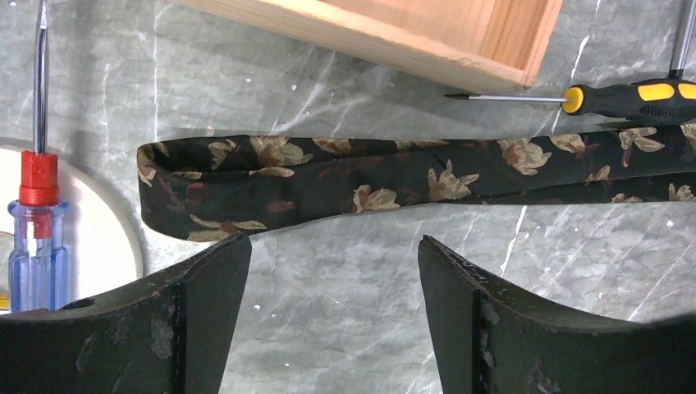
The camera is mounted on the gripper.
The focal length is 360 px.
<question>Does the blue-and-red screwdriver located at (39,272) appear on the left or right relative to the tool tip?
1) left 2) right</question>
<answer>1</answer>
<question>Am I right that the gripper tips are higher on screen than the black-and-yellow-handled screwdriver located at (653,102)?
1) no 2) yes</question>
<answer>1</answer>
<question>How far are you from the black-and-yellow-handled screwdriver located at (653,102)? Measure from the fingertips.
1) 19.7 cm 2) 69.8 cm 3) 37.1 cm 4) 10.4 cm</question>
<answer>1</answer>
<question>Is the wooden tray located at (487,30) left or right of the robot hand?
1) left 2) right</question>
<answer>2</answer>
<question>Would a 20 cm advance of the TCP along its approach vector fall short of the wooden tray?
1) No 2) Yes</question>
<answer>1</answer>
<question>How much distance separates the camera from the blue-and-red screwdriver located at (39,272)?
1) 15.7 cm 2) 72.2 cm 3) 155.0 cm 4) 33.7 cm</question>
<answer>1</answer>
